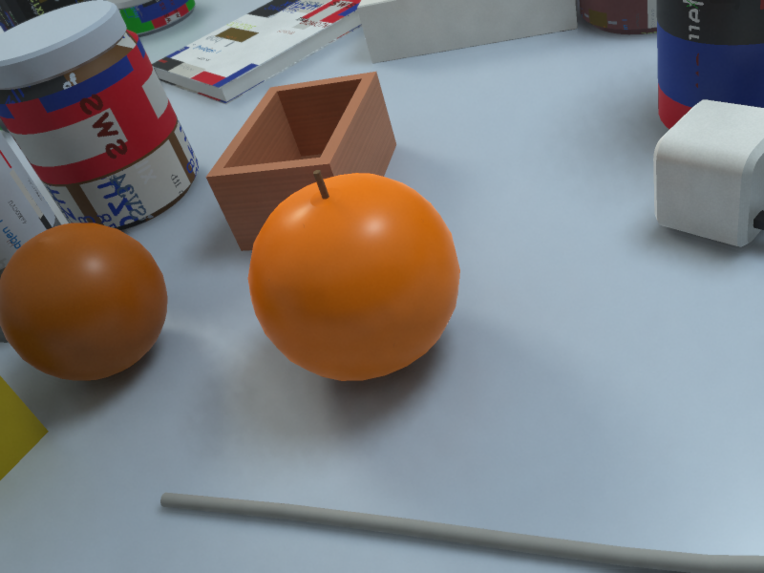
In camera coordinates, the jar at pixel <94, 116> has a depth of 0.370 m.
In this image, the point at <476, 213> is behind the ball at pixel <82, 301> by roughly 0.065 m.
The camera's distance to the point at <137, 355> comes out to 0.298 m.
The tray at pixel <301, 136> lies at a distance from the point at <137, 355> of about 0.172 m.
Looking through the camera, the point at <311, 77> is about 0.518 m away.
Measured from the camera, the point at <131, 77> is 0.379 m away.
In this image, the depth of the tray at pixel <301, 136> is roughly 0.413 m.
